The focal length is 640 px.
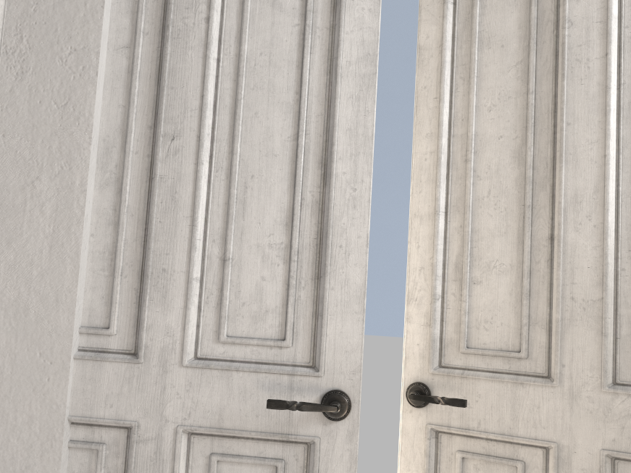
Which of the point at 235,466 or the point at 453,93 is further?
the point at 453,93

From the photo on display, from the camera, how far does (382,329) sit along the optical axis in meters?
42.8

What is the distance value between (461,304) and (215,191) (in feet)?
2.73

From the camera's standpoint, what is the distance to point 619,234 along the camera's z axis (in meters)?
1.81

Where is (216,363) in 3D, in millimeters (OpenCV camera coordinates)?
(-264, 342, 1710)

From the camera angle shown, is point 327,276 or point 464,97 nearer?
point 327,276

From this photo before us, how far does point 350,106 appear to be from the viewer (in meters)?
1.76

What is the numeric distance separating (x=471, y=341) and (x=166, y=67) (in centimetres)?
121

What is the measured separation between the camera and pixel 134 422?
1700 millimetres

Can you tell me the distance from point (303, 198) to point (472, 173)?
606mm

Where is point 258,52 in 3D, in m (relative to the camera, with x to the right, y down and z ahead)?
(-0.16, -0.52, 1.82)

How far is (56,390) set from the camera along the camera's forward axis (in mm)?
1717

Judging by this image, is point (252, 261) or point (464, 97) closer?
point (252, 261)

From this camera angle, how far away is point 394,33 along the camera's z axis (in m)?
38.8

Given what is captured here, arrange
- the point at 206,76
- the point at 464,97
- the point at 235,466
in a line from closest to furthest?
the point at 235,466 < the point at 206,76 < the point at 464,97

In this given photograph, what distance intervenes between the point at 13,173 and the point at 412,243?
122cm

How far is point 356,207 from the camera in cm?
172

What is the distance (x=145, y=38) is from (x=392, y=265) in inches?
1625

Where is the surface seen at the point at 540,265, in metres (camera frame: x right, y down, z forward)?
(0.66, 0.09, 1.91)

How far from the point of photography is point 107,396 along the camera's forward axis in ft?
5.65

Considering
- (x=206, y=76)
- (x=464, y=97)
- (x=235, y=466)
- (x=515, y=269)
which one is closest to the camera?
(x=235, y=466)

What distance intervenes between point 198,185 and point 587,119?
113cm

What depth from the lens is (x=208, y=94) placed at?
1.80 m
